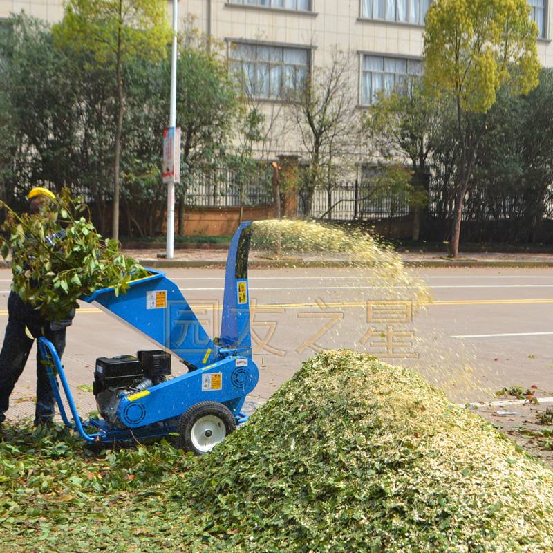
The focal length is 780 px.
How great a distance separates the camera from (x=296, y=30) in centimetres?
3203

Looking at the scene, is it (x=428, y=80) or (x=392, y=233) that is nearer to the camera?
(x=428, y=80)

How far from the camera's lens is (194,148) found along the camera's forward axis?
2577 centimetres

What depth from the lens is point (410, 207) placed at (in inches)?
1160

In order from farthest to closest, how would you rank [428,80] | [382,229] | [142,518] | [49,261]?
1. [382,229]
2. [428,80]
3. [49,261]
4. [142,518]

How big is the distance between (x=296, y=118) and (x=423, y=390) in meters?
26.2

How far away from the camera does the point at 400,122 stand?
28375mm

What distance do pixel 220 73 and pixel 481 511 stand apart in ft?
76.6

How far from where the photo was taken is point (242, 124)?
27141 mm

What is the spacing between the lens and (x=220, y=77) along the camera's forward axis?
25.2 m

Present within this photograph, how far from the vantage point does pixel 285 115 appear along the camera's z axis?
30.4 meters

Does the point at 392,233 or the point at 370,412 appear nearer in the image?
the point at 370,412

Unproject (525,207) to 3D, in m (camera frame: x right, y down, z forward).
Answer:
(9.58, -2.64, 29.92)

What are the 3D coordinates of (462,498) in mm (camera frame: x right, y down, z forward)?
(839, 1002, 3520)

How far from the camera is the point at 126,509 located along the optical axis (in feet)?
13.7

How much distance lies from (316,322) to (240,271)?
20.2ft

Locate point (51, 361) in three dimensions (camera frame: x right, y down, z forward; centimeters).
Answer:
(-148, 56, 511)

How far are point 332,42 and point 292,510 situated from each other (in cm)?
3099

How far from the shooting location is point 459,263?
2405 centimetres

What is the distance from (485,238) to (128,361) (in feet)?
88.6

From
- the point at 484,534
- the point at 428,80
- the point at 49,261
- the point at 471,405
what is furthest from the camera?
the point at 428,80

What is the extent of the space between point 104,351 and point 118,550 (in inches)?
219

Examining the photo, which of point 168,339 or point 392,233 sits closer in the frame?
point 168,339
